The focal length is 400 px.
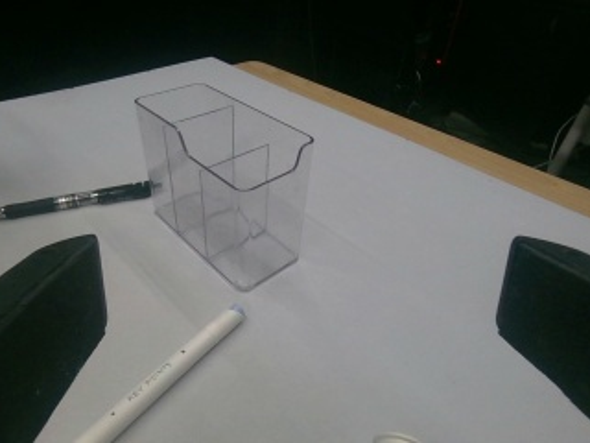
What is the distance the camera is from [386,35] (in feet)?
5.271

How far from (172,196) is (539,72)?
70.52 inches

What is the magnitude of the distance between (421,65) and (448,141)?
1.583 m

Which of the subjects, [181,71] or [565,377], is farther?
[181,71]

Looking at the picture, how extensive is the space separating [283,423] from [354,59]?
1.647m

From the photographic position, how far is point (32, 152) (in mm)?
402

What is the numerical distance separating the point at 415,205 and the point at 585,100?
144.0cm

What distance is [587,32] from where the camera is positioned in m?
1.475

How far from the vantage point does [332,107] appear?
608 millimetres

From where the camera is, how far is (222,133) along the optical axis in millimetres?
304

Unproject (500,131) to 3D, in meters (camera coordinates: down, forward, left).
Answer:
(-0.394, 1.850, -0.898)

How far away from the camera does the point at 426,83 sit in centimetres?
203.6

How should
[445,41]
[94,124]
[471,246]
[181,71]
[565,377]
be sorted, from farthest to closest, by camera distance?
[445,41] > [181,71] > [94,124] > [471,246] > [565,377]

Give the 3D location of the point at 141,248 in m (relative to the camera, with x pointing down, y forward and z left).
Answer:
(0.021, 0.307, 0.122)

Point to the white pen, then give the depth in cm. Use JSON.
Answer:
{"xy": [166, 375], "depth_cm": 21.5}

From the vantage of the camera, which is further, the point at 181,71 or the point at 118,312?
the point at 181,71

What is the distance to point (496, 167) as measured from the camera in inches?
19.39

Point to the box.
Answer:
[225,181]

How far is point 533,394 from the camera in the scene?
24.6cm
